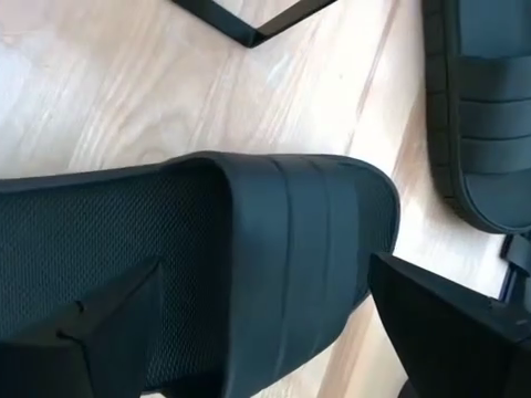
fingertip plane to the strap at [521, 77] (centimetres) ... 13.1
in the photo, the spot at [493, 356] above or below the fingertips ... below
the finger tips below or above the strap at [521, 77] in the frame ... below
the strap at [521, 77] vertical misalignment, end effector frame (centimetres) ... 5.3 up
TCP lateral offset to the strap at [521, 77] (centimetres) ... 16.3 right
